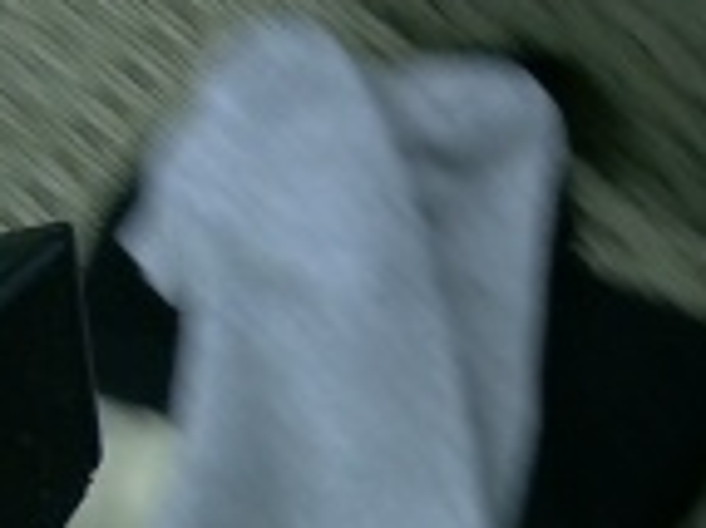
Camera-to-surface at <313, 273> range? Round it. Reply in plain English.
Maybe 9 inches.

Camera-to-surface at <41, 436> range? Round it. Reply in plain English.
Maybe 3 inches.

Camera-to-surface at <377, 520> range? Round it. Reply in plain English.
Maybe 9 inches.

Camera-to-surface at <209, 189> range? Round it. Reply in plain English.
Maybe 9 inches.

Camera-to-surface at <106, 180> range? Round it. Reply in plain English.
Maybe 11 inches.

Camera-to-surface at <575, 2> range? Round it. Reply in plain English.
Maybe 10 inches.

